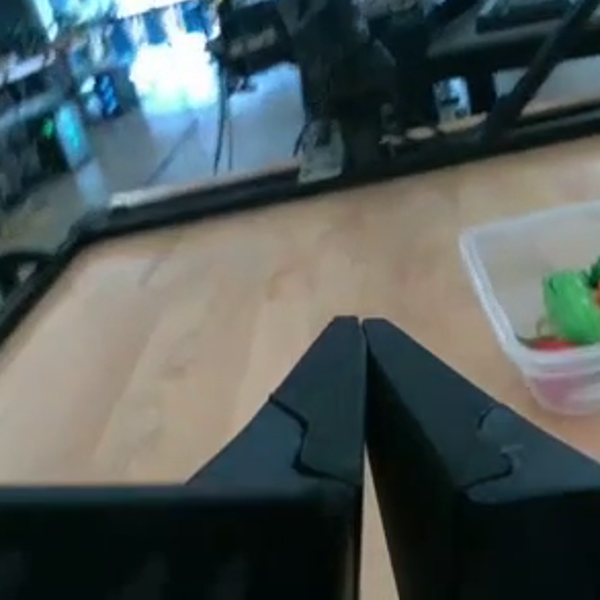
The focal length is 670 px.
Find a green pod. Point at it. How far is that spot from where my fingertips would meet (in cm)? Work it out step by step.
Where the fingertips would meet: pixel (367, 353), depth ~ 11.0 cm
Green pod: pixel (576, 314), depth ~ 38.7 cm
Ahead = object depth - fingertip depth = 38.7 - 11.0 = 27.7 cm
Right of the fingertips ~ 14.8 cm
Down from the fingertips ~ 2.6 cm
Distance = sqrt(ahead**2 + right**2 + down**2) = sqrt(27.7**2 + 14.8**2 + 2.6**2) = 31.5 cm
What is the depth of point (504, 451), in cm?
6.3
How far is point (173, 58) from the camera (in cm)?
471.6
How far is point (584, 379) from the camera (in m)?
0.34
